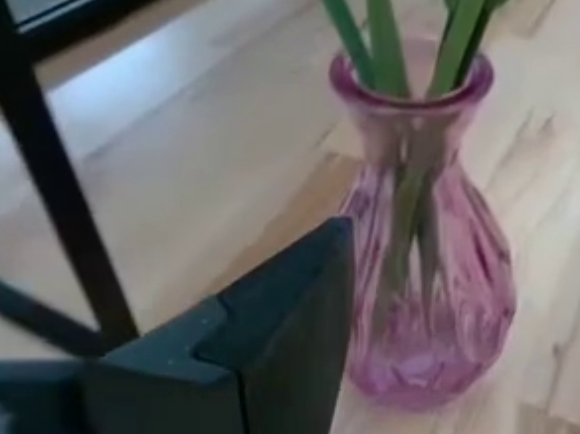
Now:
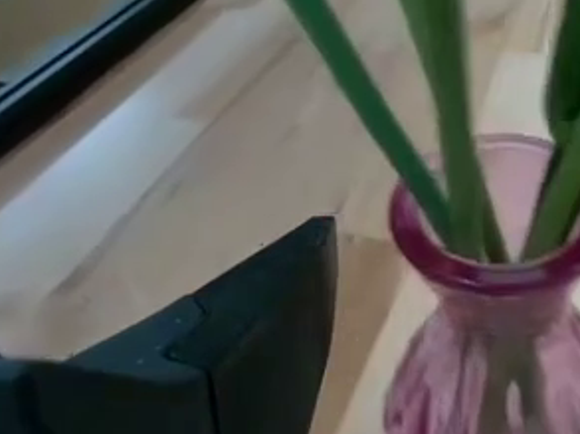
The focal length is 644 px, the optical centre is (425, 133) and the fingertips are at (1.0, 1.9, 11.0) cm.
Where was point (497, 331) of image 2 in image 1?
[405, 161]
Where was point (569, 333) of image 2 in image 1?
[460, 177]
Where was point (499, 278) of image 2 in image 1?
[403, 102]
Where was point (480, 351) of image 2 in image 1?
[390, 176]
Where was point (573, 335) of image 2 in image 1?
[464, 181]
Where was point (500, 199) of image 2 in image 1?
[411, 58]
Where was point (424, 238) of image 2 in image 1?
[353, 82]
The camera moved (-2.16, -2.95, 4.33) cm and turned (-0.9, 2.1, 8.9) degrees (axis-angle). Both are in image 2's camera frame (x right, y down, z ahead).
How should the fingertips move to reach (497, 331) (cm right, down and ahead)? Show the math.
Match in image 1: (405, 161)
Lens distortion: small
Corrected for the turn = (405, 161) rotated by (0.9, -2.1, -8.9) degrees = (385, 156)
Disparity in y = 156 − 331 = -175 px
Pixels from centre = 156 − 133 = 23 px
Depth = (focal length × move down − pixels from centre × move ahead) / disparity = (644 × (-2.95) − 23 × 4.33) / (-175) = (-1899.8 − 99.59) / (-175) = -1999.39 / (-175) = 11.4 cm
Right of the camera = (x − centre x) × depth / focal length = (497 − 425) × 11.4 / 644 = 1.3 cm
Down from the camera = (y − centre y) × depth / focal length = (331 − 133) × 11.4 / 644 = 3.5 cm
Offset = (right, down, depth) − fingertips = (1.3, 3.5, 11.4) − (1.0, 1.9, 11.0) = (0.3, 1.6, 0.4) cm
Would the fingertips close on that exact spot? maybe
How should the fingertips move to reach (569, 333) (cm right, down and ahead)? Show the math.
Match in image 1: (460, 177)
Lens distortion: small
Corrected for the turn = (460, 177) rotated by (0.9, -2.1, -8.9) degrees = (442, 163)
Disparity in y = 163 − 333 = -170 px
Pixels from centre = 163 − 133 = 30 px
Depth = (focal length × move down − pixels from centre × move ahead) / disparity = (644 × (-2.95) − 30 × 4.33) / (-170) = (-1899.8 − 129.9) / (-170) = -2029.7 / (-170) = 11.9 cm
Right of the camera = (x − centre x) × depth / focal length = (569 − 425) × 11.9 / 644 = 2.7 cm
Down from the camera = (y − centre y) × depth / focal length = (333 − 133) × 11.9 / 644 = 3.7 cm
Offset = (right, down, depth) − fingertips = (2.7, 3.7, 11.9) − (1.0, 1.9, 11.0) = (1.7, 1.8, 0.9) cm
Would the fingertips close on that exact spot? no
